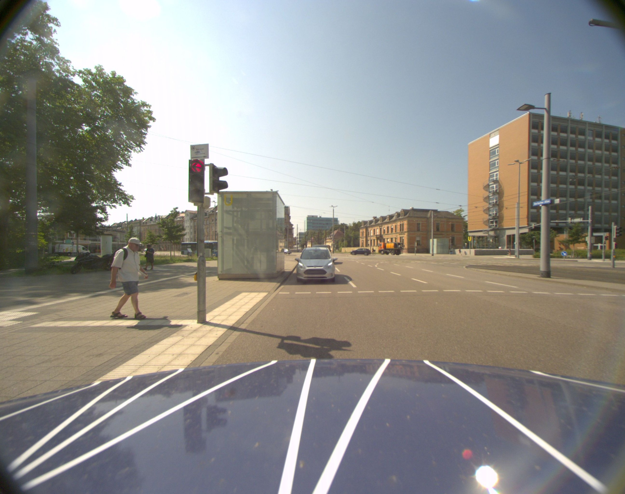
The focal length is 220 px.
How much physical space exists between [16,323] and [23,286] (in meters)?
6.34

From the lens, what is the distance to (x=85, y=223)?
14.8m

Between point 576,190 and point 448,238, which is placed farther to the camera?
point 576,190

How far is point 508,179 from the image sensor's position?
6405 cm

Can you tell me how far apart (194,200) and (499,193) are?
87053 millimetres

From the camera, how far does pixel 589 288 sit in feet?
27.7

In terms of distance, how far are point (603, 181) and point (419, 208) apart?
5390 cm

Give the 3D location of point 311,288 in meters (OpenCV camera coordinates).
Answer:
(-0.10, 1.57, 8.92)

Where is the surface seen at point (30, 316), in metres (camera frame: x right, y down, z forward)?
(-7.11, 1.69, 5.51)

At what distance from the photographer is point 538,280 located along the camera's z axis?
1043cm

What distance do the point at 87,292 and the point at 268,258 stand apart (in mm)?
6806

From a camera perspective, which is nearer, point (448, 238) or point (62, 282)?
point (62, 282)

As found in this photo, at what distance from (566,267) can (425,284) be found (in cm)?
1887

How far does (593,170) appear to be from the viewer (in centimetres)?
6431

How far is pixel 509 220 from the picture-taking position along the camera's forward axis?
210 ft

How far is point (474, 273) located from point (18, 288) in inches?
897

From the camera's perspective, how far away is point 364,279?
10.7m

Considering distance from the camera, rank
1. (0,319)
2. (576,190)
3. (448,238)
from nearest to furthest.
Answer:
(0,319) < (448,238) < (576,190)

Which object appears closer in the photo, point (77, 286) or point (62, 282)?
point (77, 286)

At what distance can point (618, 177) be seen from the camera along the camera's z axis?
218 feet

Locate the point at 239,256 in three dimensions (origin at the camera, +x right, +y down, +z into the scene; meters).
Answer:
(-3.52, 0.32, 10.40)

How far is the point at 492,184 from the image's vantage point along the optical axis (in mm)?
69552

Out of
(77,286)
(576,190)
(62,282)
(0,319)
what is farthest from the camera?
(576,190)
